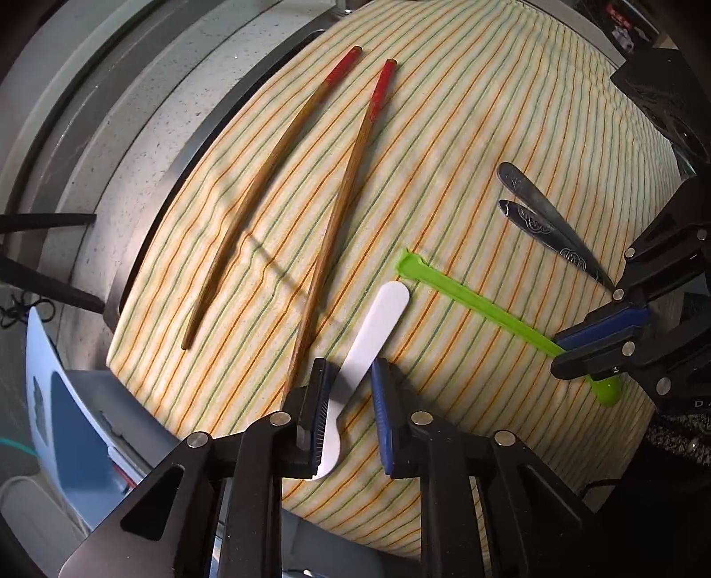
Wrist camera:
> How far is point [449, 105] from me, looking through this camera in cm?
approx. 12.2 centimeters
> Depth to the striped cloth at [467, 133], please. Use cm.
approx. 12.0 centimeters
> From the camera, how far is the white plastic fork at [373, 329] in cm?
approx. 11.8 centimeters
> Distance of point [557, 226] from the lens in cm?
approx. 11.4 centimeters
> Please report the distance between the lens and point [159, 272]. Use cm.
approx. 12.7 centimeters
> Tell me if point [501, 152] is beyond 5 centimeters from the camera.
yes
